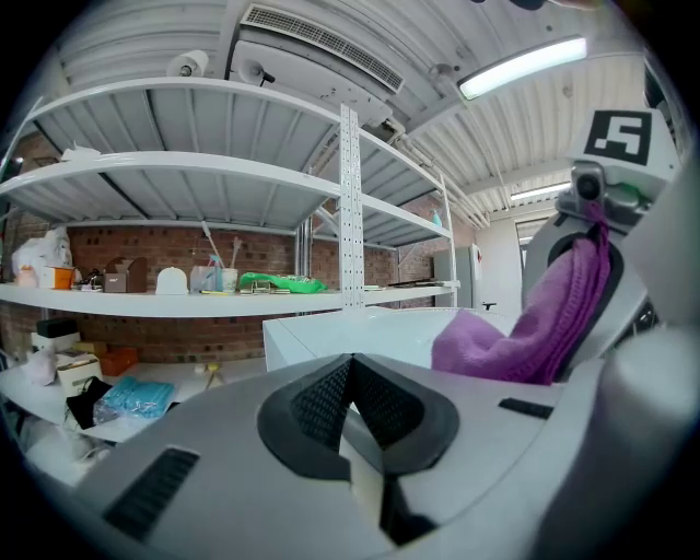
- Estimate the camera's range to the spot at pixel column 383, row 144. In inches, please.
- Around 31.2 inches.
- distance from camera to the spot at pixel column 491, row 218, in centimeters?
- Estimated at 368.6 centimeters.
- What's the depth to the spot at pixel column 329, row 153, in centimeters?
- Around 93.7 centimeters.
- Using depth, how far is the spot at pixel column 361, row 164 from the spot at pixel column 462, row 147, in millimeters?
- It's about 1976 millimeters.
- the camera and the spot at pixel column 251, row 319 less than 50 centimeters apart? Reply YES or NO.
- NO
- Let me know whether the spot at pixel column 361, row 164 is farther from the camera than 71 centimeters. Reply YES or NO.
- YES
